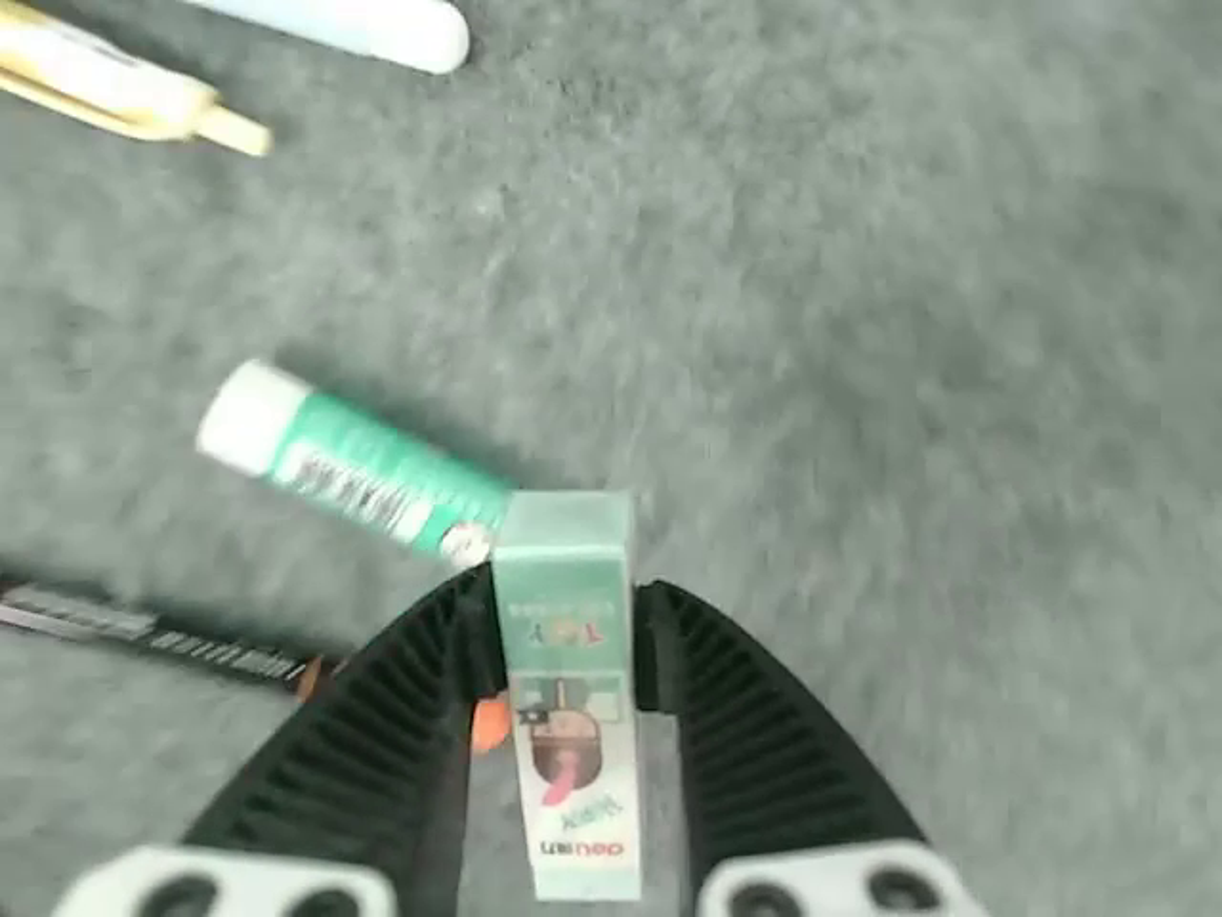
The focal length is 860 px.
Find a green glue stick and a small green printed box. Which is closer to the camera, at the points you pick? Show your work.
Green glue stick: at (354, 480), depth: about 16.4 cm
Small green printed box: at (566, 719), depth: about 12.4 cm
Depths: 12.4 < 16.4
Answer: small green printed box
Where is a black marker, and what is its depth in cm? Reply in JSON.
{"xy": [134, 629], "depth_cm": 19.0}
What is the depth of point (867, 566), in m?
0.198
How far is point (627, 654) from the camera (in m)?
0.120
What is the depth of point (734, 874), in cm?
7.5
